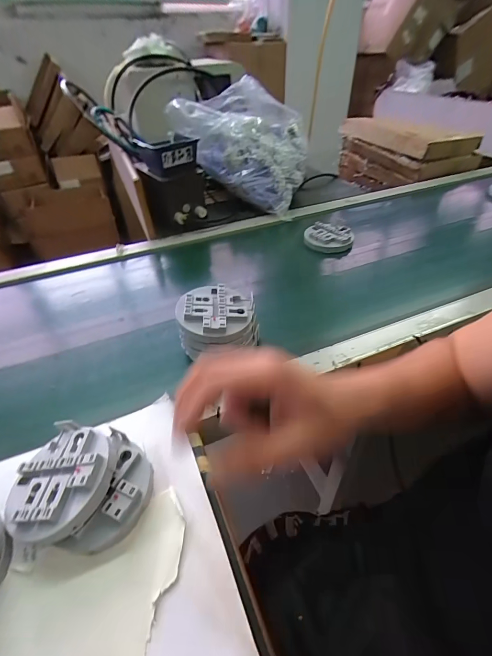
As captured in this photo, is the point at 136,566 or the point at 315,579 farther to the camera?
the point at 315,579

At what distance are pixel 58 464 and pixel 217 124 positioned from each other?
76.7 centimetres

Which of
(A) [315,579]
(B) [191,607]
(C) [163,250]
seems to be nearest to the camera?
(B) [191,607]

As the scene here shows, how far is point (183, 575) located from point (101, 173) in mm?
2224

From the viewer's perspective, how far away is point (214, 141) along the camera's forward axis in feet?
2.667

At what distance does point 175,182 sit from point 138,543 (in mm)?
659

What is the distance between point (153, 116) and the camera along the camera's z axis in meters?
1.091

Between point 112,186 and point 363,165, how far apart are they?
1.576 m

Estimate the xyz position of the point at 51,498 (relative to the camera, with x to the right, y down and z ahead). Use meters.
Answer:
(-0.172, 0.150, 0.286)

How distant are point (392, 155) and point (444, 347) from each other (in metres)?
0.913

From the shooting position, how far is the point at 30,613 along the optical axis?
258mm

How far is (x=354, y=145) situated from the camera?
1130 mm

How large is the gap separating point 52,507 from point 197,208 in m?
0.652

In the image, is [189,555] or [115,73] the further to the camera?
[115,73]

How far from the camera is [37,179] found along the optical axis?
1.898m

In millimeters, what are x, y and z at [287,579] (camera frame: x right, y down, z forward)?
(55, 335, 433)

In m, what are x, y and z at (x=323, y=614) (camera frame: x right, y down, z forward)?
(0.094, 0.350, 0.396)

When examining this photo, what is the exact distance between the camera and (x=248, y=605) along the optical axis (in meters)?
0.255

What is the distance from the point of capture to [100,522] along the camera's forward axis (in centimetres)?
28.5

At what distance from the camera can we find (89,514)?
283 millimetres

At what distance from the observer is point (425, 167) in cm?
96.3

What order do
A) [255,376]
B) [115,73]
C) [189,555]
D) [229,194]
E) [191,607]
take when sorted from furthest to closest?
[115,73]
[229,194]
[189,555]
[191,607]
[255,376]

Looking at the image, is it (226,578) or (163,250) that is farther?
(163,250)
